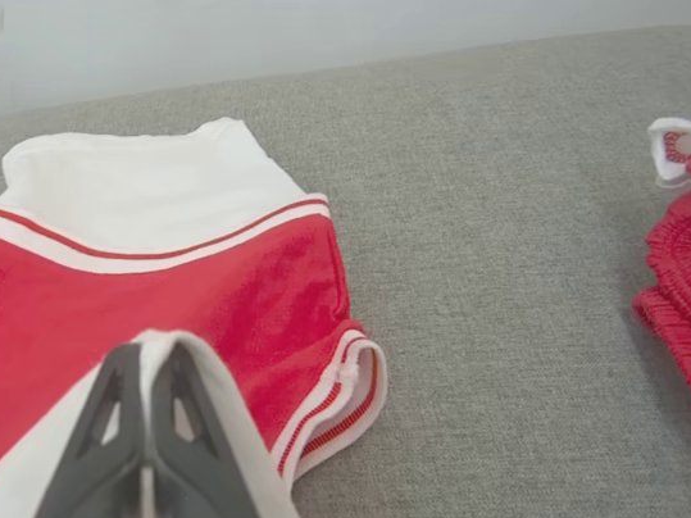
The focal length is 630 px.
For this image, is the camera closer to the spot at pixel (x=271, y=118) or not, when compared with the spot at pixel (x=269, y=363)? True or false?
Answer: false
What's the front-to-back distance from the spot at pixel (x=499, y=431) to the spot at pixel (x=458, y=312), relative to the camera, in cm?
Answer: 3.4 cm
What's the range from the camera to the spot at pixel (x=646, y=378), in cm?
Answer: 22.2 cm
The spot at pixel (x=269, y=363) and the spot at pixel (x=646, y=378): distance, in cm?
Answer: 11.6 cm
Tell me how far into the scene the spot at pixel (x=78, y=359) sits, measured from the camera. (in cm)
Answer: 20.4 cm
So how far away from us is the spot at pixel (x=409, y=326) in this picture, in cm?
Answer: 23.0 cm
